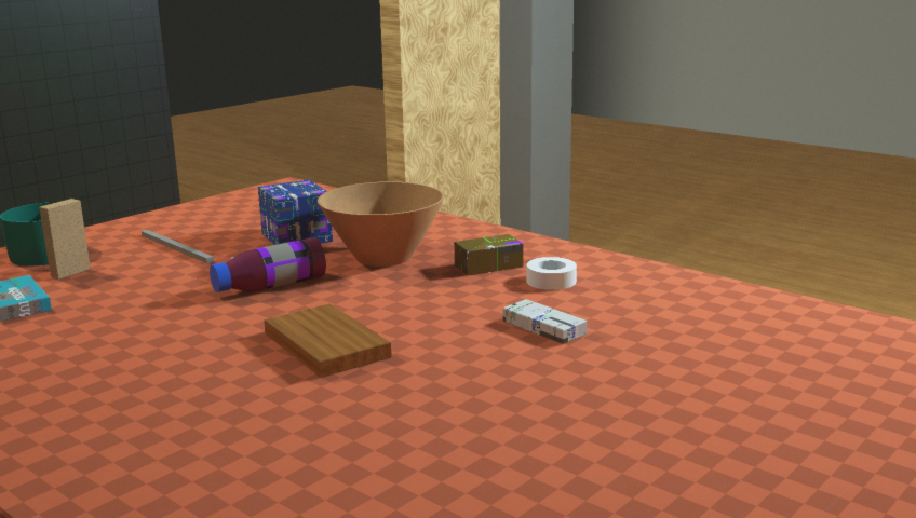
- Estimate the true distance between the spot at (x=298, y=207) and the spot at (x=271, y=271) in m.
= 0.164
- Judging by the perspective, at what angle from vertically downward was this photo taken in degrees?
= 71
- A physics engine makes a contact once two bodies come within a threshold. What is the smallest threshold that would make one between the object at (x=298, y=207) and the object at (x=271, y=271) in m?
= 0.091
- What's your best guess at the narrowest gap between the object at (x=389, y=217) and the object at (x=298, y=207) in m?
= 0.025
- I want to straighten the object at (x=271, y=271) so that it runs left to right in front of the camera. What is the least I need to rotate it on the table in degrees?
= 33
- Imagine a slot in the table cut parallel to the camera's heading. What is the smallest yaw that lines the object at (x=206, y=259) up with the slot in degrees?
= 44
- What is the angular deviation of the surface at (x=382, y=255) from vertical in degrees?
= 32
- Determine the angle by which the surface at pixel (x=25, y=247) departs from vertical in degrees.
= 2
